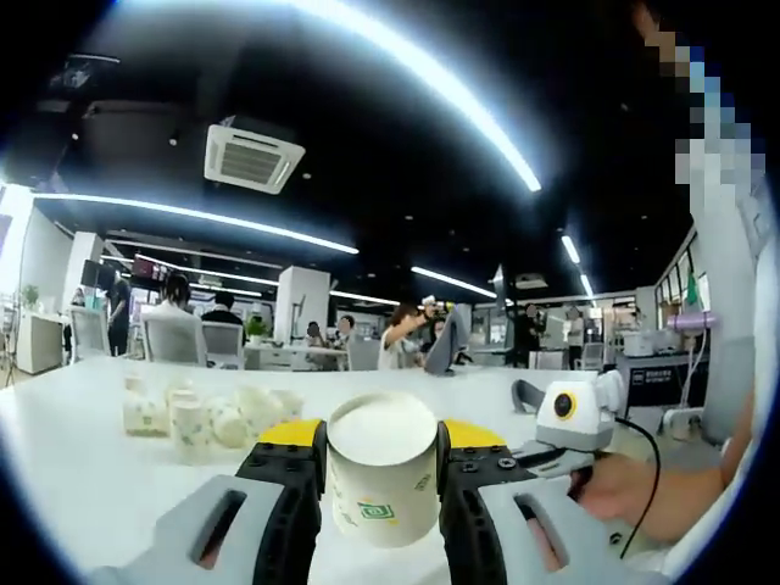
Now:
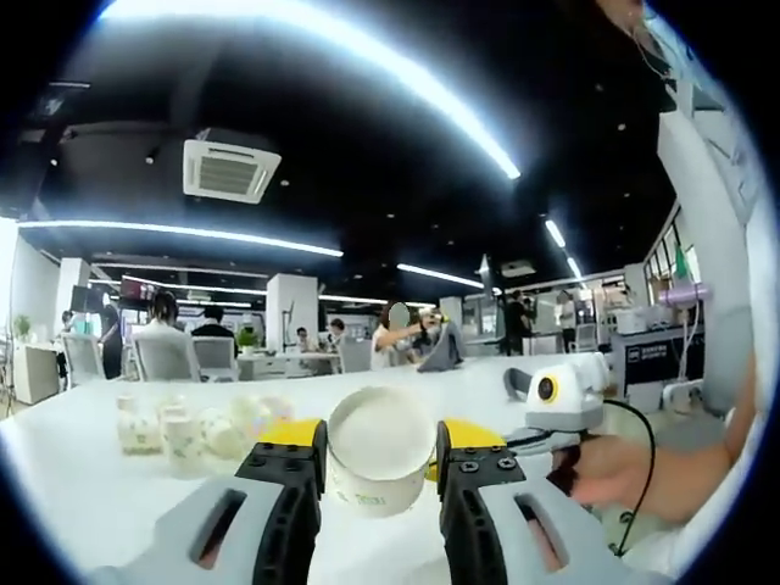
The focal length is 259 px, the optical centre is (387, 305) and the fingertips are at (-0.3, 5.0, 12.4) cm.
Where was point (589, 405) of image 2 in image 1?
[604, 425]
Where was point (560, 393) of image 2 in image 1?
[577, 410]
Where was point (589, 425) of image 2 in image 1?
[601, 445]
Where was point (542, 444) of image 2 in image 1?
[558, 464]
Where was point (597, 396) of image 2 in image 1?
[611, 416]
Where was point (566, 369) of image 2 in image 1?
[585, 387]
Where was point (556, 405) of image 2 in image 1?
[572, 422]
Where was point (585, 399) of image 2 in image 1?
[601, 419]
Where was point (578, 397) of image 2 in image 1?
[596, 417]
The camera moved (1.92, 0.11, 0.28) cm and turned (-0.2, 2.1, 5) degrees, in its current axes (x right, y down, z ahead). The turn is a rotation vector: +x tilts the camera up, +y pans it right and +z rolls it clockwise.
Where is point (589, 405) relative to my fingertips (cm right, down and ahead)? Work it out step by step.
Same point in image 1: (604, 425)
Lens distortion: too large to triangulate
Depth ~ 16.6 cm
Right of the camera ~ 18.1 cm
Down from the camera ~ 8.9 cm
Offset = (right, down, depth) - fingertips = (18.1, 8.9, 16.6) - (-0.3, 5.0, 12.4) = (18.4, 3.9, 4.2) cm
Is that point where the fingertips would close? no
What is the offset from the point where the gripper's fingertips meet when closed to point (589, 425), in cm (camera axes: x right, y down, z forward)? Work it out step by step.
Same point in image 1: (601, 445)
Lens distortion: too large to triangulate
Depth ~ 15.9 cm
Right of the camera ~ 18.0 cm
Down from the camera ~ 10.8 cm
Offset = (right, down, depth) - fingertips = (18.0, 10.8, 15.9) - (-0.3, 5.0, 12.4) = (18.3, 5.8, 3.5) cm
Is that point where the fingertips would close? no
